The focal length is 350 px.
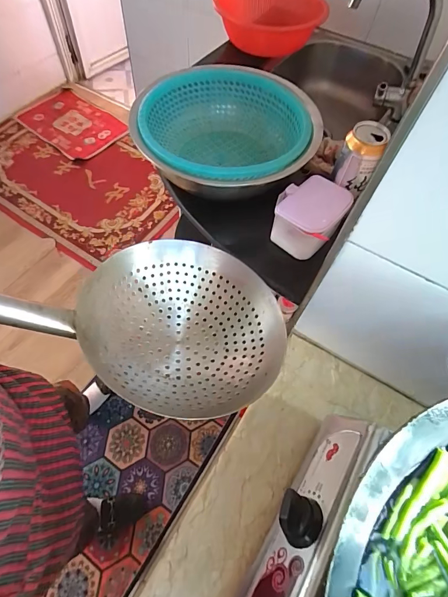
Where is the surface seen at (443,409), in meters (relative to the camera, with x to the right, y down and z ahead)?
(0.202, 0.100, 0.333)

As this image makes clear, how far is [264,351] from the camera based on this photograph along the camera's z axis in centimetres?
49.9

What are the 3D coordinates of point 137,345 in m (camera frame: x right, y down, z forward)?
(-0.123, 0.064, 0.496)

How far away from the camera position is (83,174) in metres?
1.716

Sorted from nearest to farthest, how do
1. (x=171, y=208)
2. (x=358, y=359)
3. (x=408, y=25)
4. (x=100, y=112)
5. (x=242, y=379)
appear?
(x=242, y=379)
(x=358, y=359)
(x=408, y=25)
(x=171, y=208)
(x=100, y=112)

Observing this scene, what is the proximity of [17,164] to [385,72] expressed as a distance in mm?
1771

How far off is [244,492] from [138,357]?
0.783 ft

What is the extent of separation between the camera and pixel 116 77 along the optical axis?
2.078 m

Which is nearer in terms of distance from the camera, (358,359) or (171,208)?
(358,359)

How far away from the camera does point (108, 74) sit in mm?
2099

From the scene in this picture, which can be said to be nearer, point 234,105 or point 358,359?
point 358,359

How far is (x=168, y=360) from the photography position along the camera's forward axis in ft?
1.634

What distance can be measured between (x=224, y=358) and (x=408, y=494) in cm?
26.4

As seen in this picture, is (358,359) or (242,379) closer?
(242,379)

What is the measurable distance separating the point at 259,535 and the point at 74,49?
2.525 metres

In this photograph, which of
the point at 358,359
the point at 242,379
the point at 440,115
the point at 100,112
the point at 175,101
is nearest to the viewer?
the point at 440,115

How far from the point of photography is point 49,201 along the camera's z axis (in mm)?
1741

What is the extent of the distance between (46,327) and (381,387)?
50.7 centimetres

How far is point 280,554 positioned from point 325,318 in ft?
1.018

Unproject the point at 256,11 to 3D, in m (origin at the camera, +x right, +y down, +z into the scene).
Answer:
(0.099, -0.876, 0.995)

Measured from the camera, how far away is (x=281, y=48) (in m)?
0.857

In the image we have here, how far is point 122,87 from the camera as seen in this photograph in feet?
6.706

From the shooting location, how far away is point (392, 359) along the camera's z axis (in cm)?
54.6
